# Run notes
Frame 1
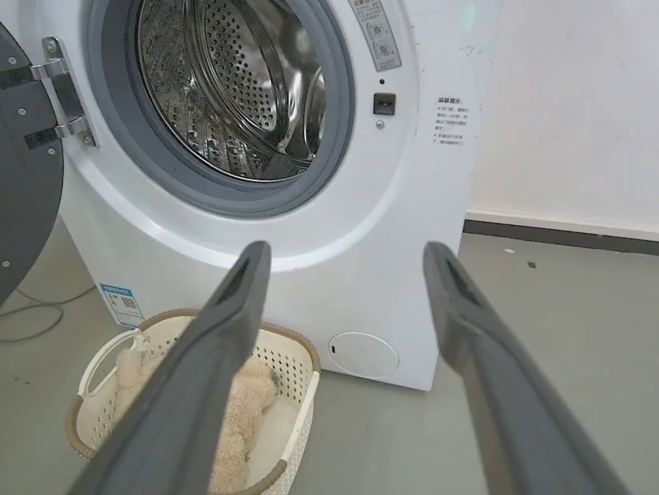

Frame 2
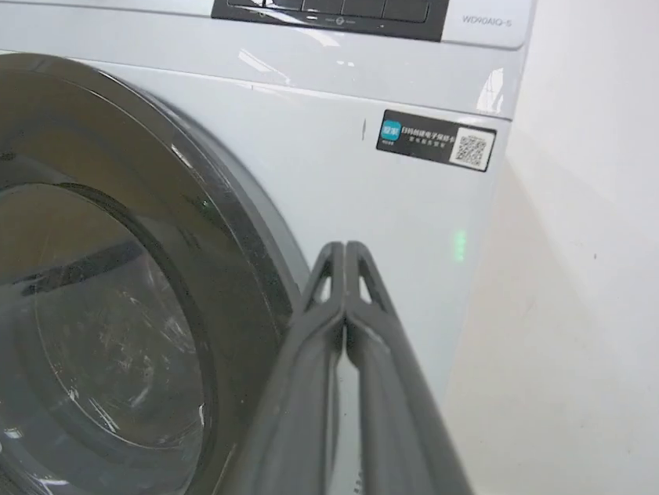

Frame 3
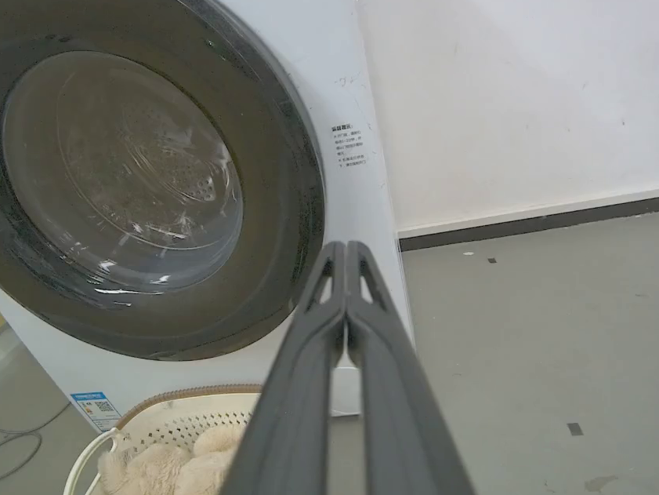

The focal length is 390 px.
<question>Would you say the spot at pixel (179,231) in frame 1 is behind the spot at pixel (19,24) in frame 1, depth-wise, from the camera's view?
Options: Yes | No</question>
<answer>Yes</answer>
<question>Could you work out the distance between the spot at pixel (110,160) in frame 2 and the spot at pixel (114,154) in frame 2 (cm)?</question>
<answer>0.6 centimeters</answer>
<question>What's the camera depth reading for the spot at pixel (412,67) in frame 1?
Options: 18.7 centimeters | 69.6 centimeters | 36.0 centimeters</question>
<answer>36.0 centimeters</answer>
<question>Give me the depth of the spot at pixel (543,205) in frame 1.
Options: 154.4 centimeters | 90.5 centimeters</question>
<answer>90.5 centimeters</answer>
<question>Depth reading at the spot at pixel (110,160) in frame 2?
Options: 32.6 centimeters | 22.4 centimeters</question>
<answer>22.4 centimeters</answer>
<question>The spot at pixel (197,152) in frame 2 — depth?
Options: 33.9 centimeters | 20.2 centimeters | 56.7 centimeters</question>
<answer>20.2 centimeters</answer>
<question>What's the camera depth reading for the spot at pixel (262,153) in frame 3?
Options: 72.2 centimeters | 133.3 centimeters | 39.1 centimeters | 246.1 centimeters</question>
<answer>39.1 centimeters</answer>
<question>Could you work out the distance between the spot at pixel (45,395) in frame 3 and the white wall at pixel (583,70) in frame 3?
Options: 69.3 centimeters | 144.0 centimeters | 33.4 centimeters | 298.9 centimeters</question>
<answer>144.0 centimeters</answer>
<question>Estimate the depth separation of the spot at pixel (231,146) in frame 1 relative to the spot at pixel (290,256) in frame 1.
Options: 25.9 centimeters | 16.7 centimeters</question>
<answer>25.9 centimeters</answer>
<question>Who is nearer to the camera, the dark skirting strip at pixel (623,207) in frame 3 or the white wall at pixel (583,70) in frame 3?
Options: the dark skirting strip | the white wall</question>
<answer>the white wall</answer>
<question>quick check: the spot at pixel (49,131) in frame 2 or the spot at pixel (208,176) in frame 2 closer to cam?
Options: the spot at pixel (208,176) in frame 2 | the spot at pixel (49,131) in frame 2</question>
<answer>the spot at pixel (208,176) in frame 2</answer>
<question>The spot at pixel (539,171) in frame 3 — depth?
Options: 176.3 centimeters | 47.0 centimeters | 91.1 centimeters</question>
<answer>91.1 centimeters</answer>
